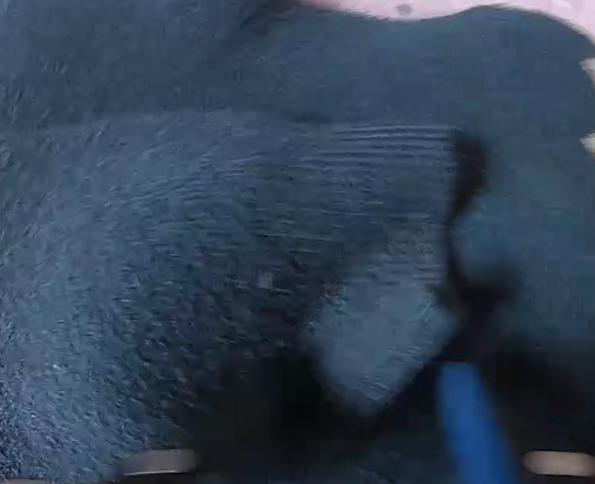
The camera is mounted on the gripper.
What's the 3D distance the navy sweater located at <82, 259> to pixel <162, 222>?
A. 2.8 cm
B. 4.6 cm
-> A.
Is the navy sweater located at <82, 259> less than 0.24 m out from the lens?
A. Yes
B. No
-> A.
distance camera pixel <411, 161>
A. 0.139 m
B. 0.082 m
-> A.
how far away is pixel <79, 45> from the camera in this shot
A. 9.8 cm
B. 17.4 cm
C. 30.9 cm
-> B.
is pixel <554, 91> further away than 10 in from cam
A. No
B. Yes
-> A.
